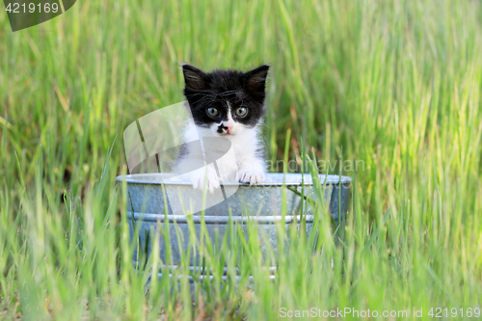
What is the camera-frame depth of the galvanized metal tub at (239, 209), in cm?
240.0
